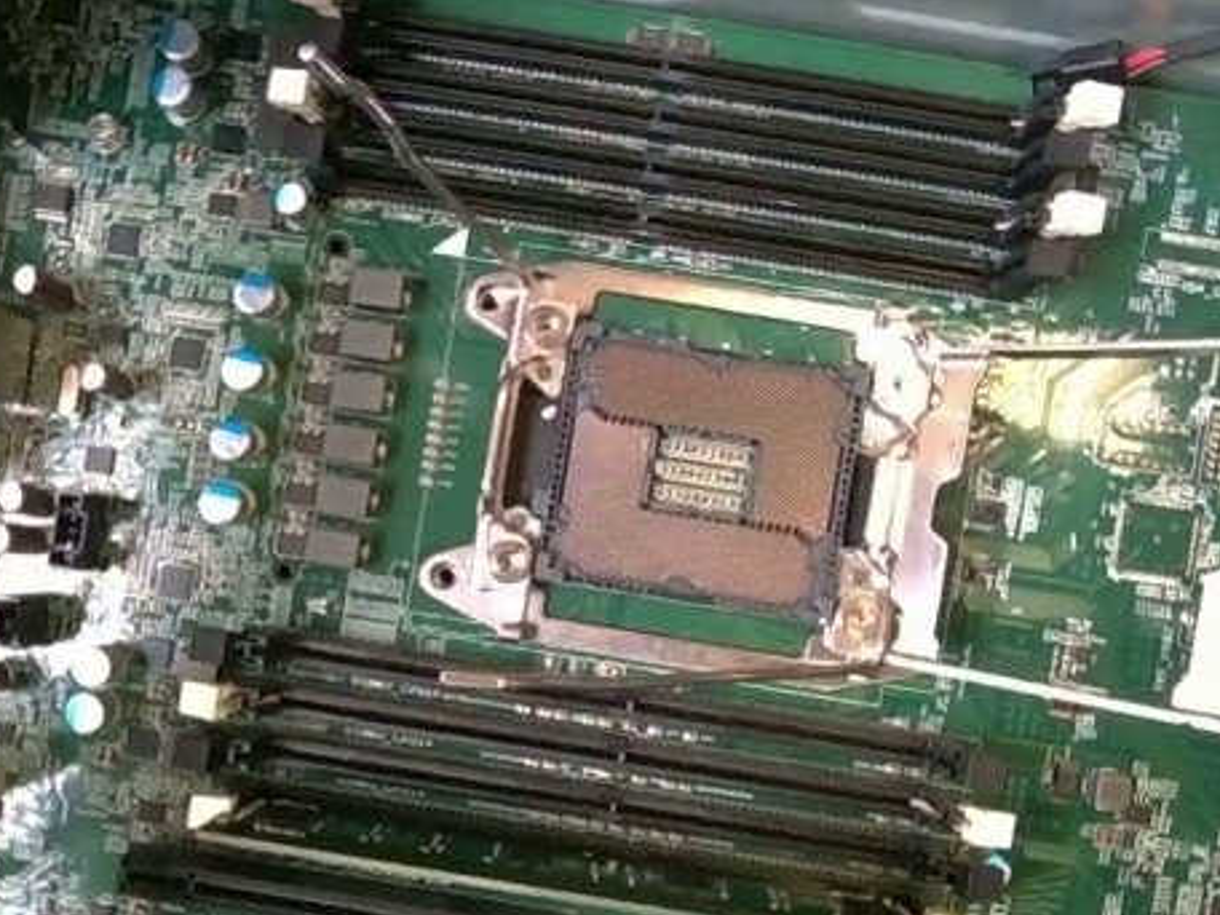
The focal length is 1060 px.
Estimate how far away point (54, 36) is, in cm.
21.2
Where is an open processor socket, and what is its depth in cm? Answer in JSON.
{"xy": [694, 469], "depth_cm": 20.9}
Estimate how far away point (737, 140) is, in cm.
20.6
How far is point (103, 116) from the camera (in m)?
0.21
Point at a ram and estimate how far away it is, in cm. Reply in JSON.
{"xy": [589, 865], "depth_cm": 19.5}
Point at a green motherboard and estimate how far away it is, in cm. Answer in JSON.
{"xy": [1044, 528], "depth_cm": 21.0}
